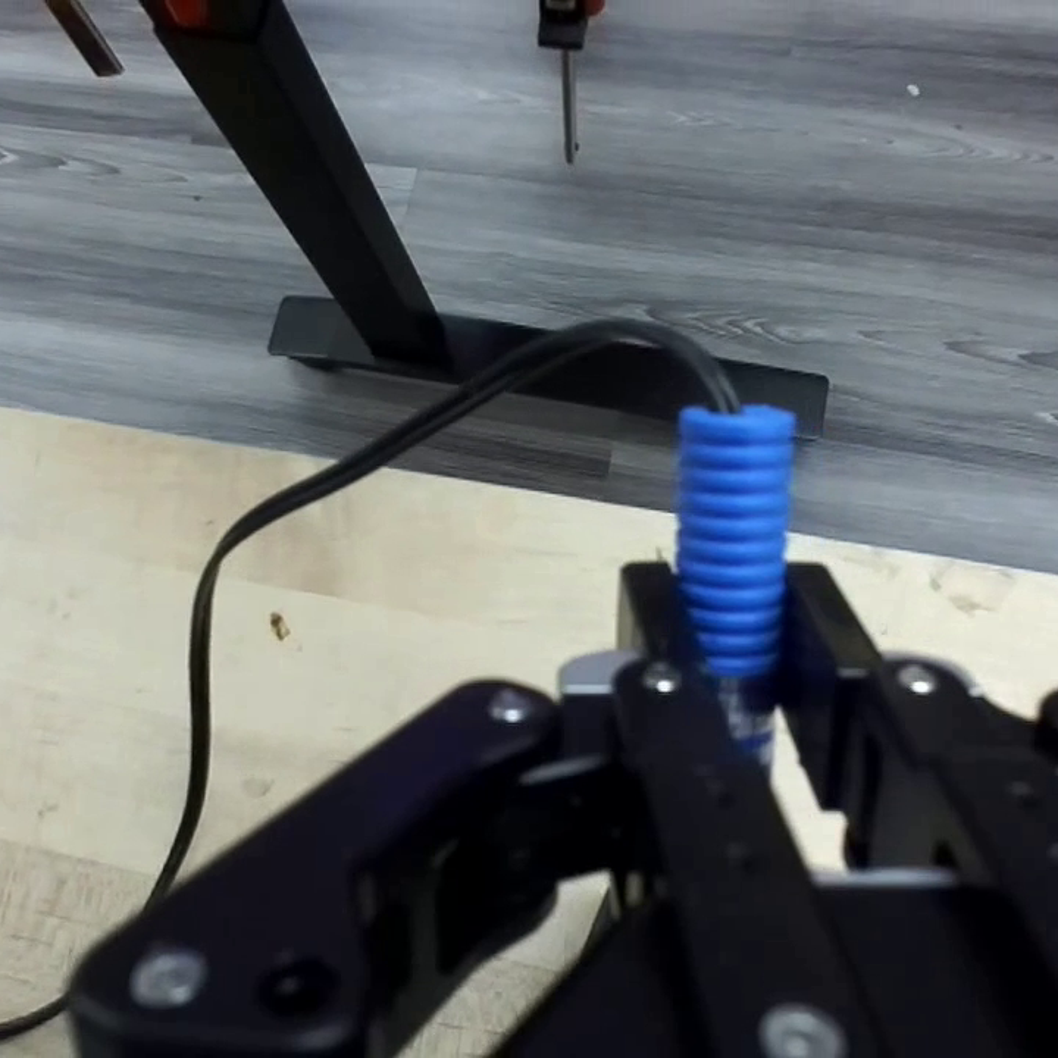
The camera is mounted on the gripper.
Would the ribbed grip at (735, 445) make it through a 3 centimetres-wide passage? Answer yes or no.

Yes.

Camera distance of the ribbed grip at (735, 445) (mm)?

Around 155 millimetres.

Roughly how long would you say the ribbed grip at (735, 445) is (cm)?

Around 4.0 centimetres.

